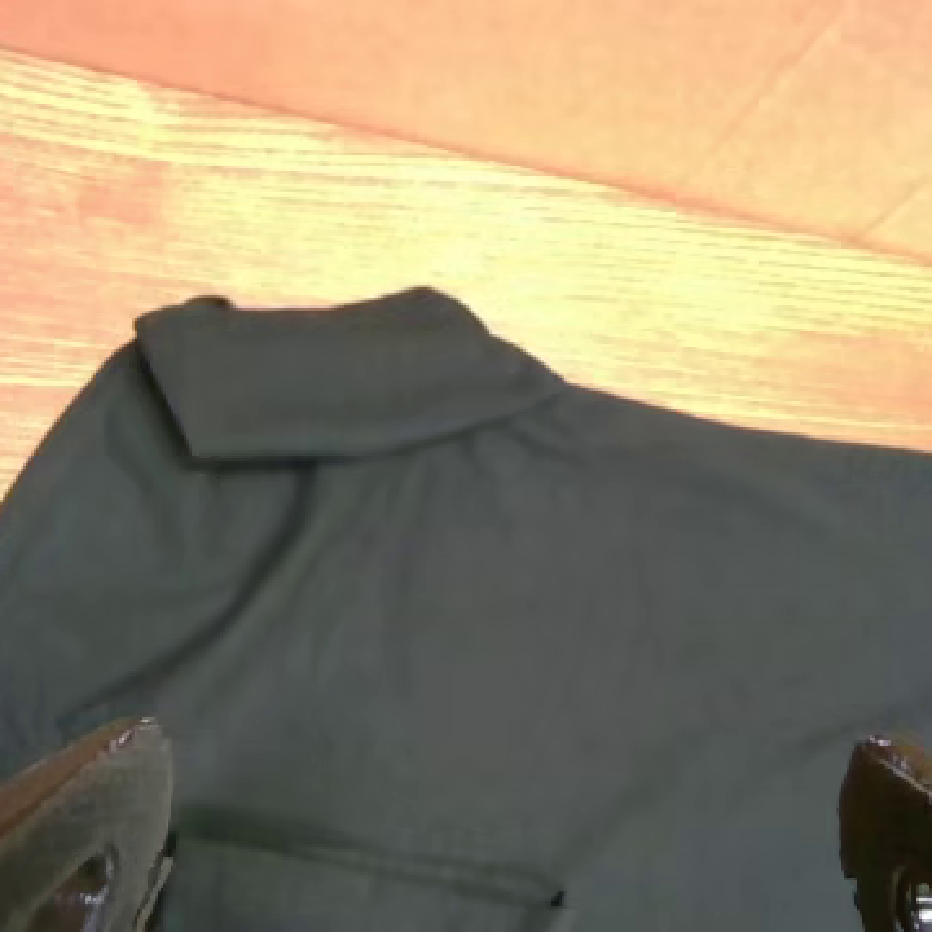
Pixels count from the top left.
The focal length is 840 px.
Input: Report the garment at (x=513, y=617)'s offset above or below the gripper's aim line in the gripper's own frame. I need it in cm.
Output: 15.6 cm down.
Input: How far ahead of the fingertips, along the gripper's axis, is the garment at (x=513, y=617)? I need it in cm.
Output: 24.1 cm.
